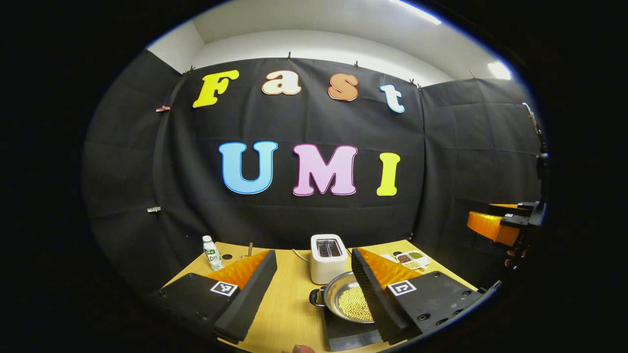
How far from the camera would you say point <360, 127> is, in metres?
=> Somewhere near 0.885 m.
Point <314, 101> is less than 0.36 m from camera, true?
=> no
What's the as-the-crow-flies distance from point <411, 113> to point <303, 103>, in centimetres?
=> Looks like 83.3 cm.
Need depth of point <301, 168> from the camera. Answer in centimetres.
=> It's roughly 84.8 cm from the lens.
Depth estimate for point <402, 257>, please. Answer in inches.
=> Somewhere near 20.4 in.
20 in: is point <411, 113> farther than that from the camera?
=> yes
